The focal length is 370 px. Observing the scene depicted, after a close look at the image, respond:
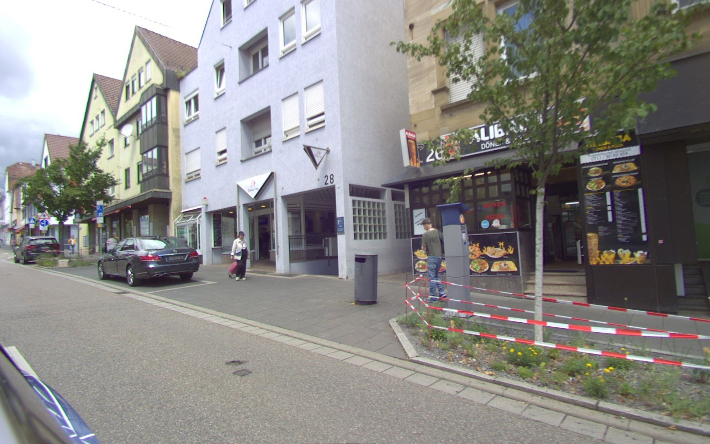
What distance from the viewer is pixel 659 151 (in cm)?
632

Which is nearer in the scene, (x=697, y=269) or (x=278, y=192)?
(x=697, y=269)

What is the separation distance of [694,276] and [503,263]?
3.25 metres

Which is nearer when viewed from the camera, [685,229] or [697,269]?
[685,229]

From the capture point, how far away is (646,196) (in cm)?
631

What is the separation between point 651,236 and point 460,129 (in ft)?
13.3

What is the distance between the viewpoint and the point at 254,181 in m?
14.0

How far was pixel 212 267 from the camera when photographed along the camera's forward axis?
53.8 ft

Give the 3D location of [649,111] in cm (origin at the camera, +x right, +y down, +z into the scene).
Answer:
(246, -87, 302)

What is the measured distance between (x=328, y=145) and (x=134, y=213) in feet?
57.9

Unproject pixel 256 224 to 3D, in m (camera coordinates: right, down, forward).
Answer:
(-4.43, 0.15, 17.64)

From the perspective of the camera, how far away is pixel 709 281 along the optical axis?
267 inches

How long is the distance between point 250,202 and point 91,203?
40.0ft

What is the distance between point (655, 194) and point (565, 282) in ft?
7.15

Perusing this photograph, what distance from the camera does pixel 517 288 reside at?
7823 mm

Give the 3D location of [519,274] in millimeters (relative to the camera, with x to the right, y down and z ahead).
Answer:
(3566, 1097, 7743)

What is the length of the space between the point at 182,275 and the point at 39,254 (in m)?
17.4

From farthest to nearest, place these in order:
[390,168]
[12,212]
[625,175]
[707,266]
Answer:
1. [12,212]
2. [390,168]
3. [707,266]
4. [625,175]

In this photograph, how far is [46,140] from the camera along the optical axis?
4359cm

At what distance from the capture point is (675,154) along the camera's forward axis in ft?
20.2

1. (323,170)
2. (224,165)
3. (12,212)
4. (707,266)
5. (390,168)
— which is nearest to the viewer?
(707,266)

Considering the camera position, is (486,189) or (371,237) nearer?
(486,189)

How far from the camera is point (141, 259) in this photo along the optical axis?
34.8ft
